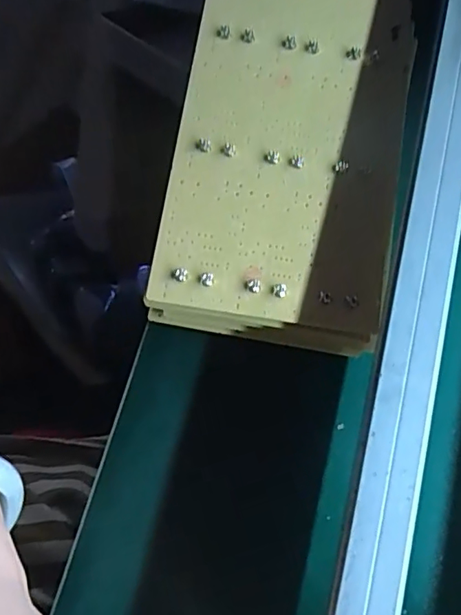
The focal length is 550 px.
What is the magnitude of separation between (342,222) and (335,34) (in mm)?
116

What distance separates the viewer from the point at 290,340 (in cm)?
27.6

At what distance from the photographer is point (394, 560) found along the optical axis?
19.7cm

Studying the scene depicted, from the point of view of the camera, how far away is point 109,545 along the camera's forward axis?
25.6 cm

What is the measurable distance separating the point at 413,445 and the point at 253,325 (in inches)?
3.75

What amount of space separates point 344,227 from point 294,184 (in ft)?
0.110

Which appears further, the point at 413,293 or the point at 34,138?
the point at 34,138

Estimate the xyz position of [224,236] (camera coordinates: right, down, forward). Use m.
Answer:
(-0.003, -0.035, 0.271)

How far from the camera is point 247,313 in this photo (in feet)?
0.856

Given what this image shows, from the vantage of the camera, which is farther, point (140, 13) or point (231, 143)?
point (140, 13)

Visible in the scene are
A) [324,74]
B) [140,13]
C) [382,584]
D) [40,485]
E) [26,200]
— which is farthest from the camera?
[26,200]

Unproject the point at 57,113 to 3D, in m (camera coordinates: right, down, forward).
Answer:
(-0.289, -0.324, 0.952)

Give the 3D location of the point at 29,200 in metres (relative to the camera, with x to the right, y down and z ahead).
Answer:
(-0.345, -0.184, 0.971)

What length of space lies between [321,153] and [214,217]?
6.6 centimetres

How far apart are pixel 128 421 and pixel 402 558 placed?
143mm

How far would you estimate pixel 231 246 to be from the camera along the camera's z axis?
0.269 metres

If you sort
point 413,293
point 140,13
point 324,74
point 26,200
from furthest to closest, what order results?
point 26,200 → point 140,13 → point 324,74 → point 413,293

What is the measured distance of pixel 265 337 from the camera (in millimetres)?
276

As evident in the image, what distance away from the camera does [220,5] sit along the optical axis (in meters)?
0.313

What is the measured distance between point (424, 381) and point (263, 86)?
0.178 m

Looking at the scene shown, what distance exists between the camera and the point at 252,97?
0.295 meters

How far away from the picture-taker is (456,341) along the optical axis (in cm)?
28.2

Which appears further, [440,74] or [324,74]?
[324,74]
